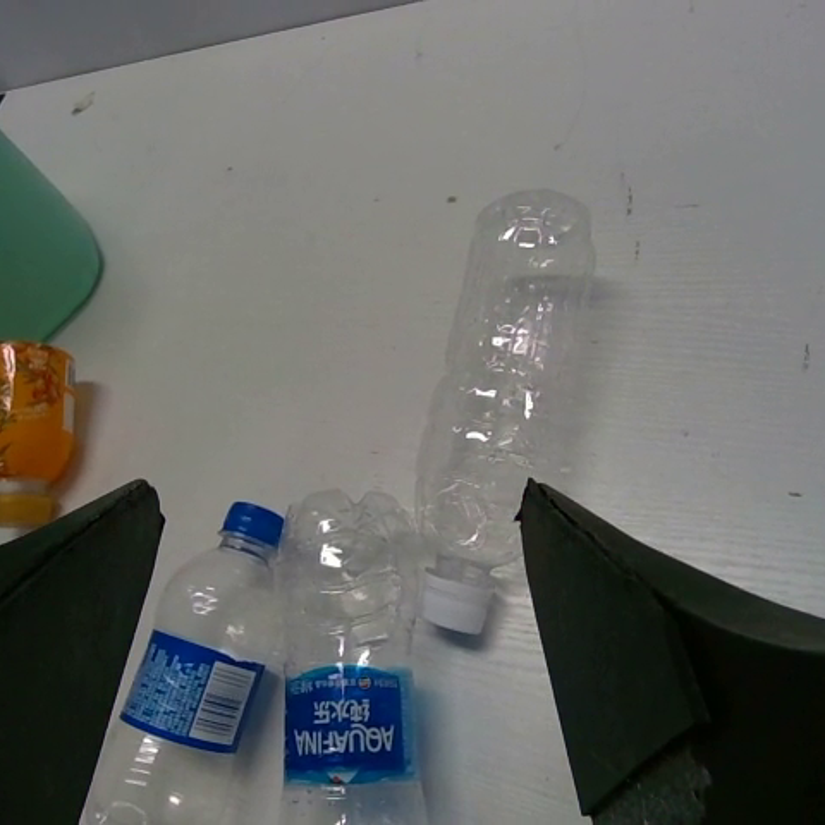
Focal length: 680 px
Query: Seen from the wrist camera, should the robot steer its gripper left or right to approach the orange bottle located at [21, 378]?
Result: Left.
Query: To carry something from the white cap located at [458, 605] over to the orange bottle located at [21, 378], which direction in the camera image does the arm travel, left or right?
Result: Left.
Query: Looking through the camera, which side of the blue cap located at [248, 519] does the white cap located at [458, 605] sit on, left or right?
Result: Right.
Query: Is the claim 'the white cap located at [458, 605] is nearer the camera than the orange bottle located at [21, 378]' true?
Result: Yes.
Query: To push the blue cap located at [248, 519] off the nearer of the photo's left and right edges, which side of it do I poke, left or right?
Result: Right.
Query: If they were matching objects, which would take up more pixels in this wrist-camera shot, the orange bottle located at [21, 378] or the white cap located at [458, 605]?
Result: The white cap.
